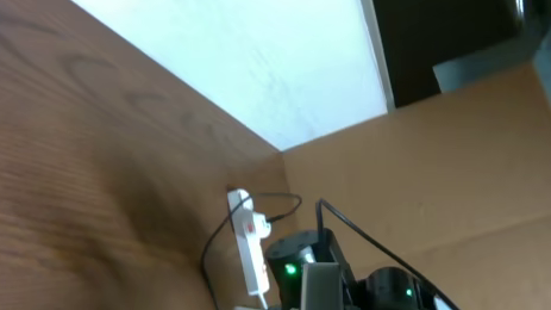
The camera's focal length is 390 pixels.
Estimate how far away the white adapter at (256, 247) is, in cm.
78.8
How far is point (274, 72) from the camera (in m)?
0.80
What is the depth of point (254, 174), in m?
0.97
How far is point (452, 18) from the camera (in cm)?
88.8
